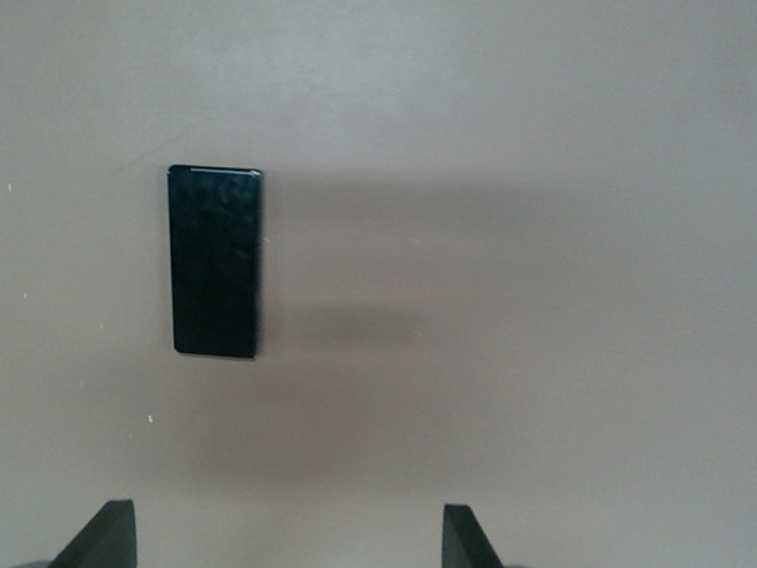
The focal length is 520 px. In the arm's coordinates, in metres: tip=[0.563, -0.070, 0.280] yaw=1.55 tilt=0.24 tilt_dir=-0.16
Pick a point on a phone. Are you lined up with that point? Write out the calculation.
Phone: pixel (215, 203)
Spot straight below the gripper: (323, 277)
Error right in the image ≈ -0.084 m
Error up in the image ≈ 0.062 m
Image right, in the arm's axes = (cos(yaw), sin(yaw)) = (cos(1.55), sin(1.55)) = (0.021, 1.000)
Image up, in the arm's axes = (-sin(yaw), cos(yaw)) = (-1.000, 0.021)
Move = error right × image right + error up × image up = -0.084 × (0.021, 1.000) + 0.062 × (-1.000, 0.021) = (-0.064, -0.083) m
New position = tip + move = (0.563, -0.070) + (-0.064, -0.083) = (0.499, -0.153) m
Length of the move = √((-0.064)² + (-0.083)²) = 0.105 m
Lined up (within 0.02 m)? 0.105 ≥ 0.02, so no
